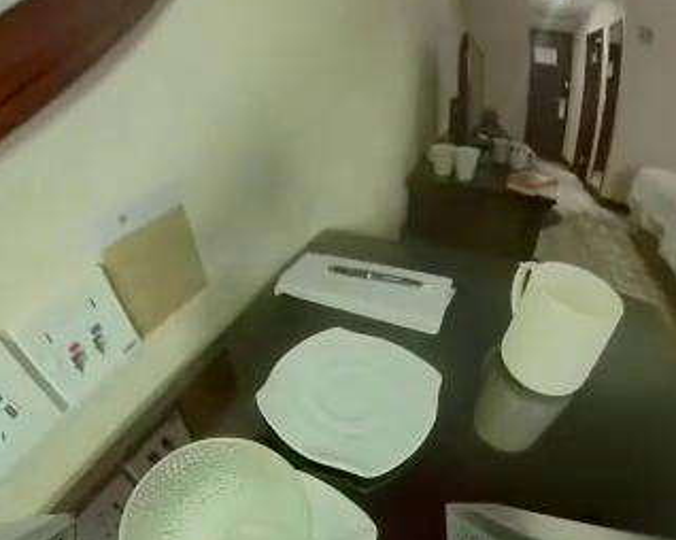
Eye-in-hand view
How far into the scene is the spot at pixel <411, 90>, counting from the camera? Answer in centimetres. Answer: 112.9 centimetres
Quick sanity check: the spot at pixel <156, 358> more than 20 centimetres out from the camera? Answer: Yes
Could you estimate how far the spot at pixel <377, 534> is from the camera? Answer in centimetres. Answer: 16.4 centimetres
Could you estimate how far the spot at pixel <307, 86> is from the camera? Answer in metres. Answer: 0.488 metres
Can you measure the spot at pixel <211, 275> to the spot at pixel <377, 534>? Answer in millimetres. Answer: 298 millimetres
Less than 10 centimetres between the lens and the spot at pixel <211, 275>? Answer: No
